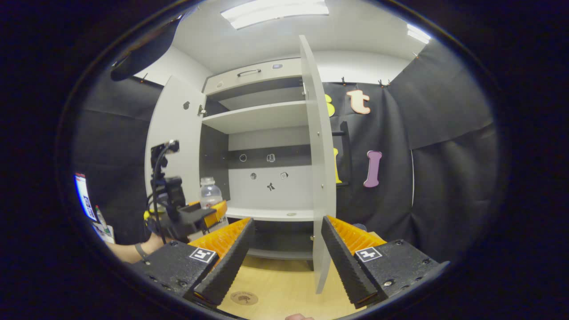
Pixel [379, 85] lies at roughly 0.947 m from the camera.
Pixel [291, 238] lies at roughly 0.687 m from the camera.
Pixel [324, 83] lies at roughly 1.073 m from the camera.
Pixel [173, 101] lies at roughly 0.358 m from the camera.
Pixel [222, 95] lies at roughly 0.590 m from the camera.
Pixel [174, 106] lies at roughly 0.369 m from the camera.
